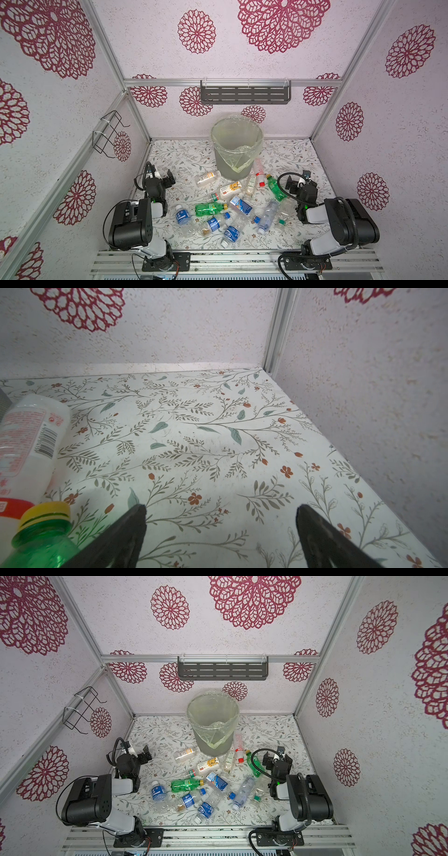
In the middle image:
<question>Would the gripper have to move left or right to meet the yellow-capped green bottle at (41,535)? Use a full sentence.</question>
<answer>To line up with the yellow-capped green bottle at (41,535), the gripper must shift left.</answer>
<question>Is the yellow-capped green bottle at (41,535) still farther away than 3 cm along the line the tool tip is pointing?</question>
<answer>No.</answer>
